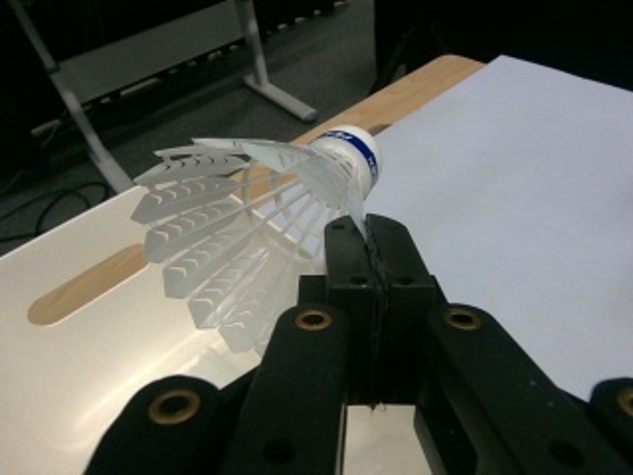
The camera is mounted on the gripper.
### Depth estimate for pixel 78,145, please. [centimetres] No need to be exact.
approx. 186 cm

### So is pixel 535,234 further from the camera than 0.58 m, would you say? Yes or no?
no

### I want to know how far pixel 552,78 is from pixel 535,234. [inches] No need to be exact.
approx. 12 in

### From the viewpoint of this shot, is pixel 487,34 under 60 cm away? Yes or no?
no

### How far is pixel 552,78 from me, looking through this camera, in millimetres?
approx. 593 mm

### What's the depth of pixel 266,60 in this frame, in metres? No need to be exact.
approx. 2.24 m

